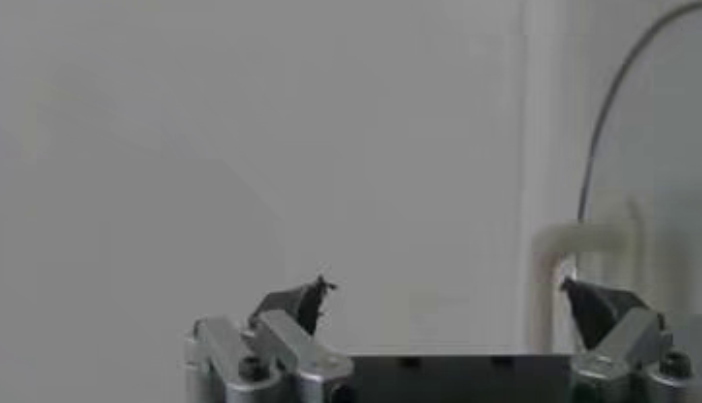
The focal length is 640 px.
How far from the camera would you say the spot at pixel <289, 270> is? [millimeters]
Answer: 626 mm
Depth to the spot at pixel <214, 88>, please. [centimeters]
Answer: 61.8 cm
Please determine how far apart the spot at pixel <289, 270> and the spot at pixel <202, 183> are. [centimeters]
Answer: 11.7 cm
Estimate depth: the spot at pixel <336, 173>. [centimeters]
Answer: 61.8 cm
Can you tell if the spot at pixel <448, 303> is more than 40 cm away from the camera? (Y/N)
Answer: Y
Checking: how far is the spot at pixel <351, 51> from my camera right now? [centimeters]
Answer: 61.0 cm
